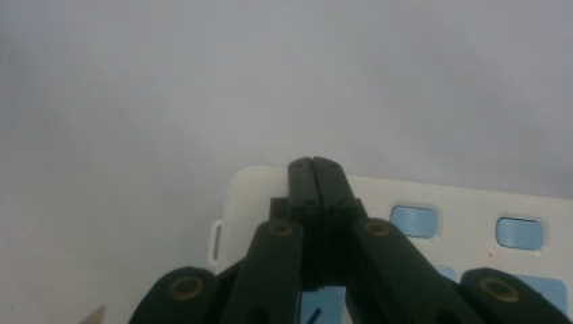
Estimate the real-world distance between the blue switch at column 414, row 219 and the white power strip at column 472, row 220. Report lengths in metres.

0.023 m.

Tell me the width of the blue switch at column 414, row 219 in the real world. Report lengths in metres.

0.011 m.

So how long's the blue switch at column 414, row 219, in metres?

0.018 m.

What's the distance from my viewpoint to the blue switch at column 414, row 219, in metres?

0.116 m.

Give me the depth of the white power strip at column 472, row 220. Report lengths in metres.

0.116 m.

